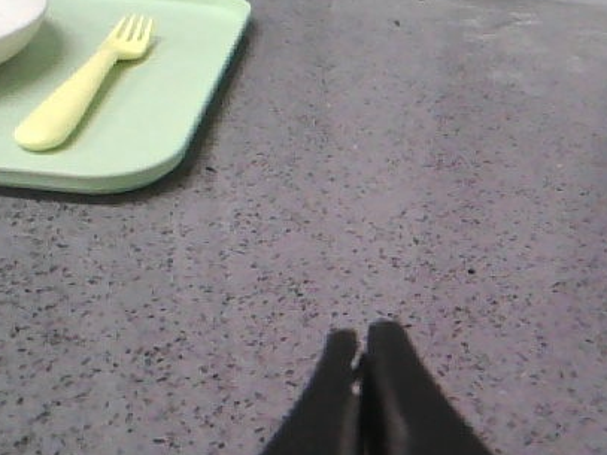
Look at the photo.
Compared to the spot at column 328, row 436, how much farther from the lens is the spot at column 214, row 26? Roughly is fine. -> 16 in
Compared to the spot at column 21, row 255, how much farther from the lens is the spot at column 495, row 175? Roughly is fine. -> 3 in
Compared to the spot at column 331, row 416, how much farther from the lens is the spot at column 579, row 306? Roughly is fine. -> 7 in
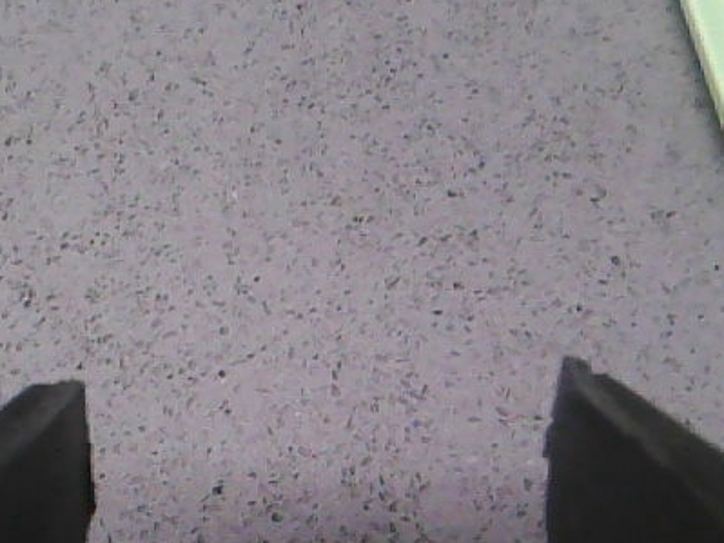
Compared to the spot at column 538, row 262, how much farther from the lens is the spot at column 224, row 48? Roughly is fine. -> 2 in
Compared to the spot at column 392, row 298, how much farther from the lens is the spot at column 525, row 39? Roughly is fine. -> 2 in
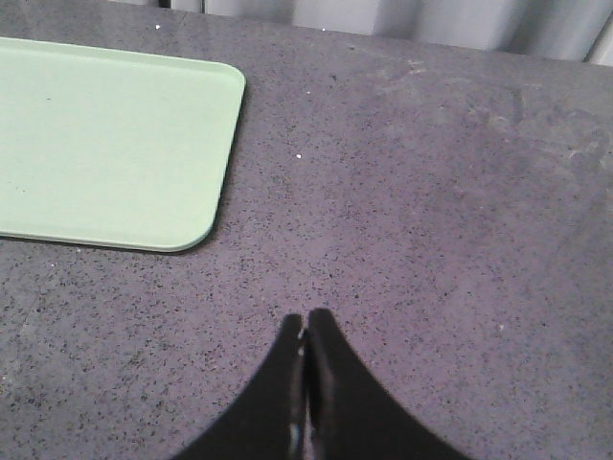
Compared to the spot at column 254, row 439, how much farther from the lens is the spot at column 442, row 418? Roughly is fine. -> 10 in
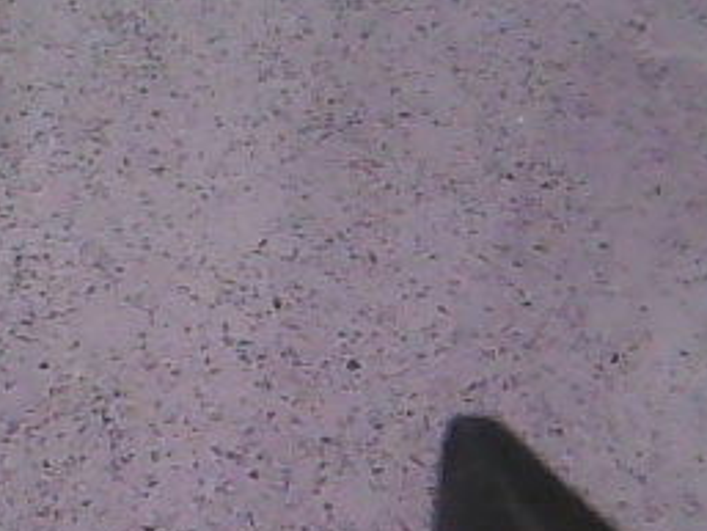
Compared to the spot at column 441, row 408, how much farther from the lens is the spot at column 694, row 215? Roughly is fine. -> 2 in
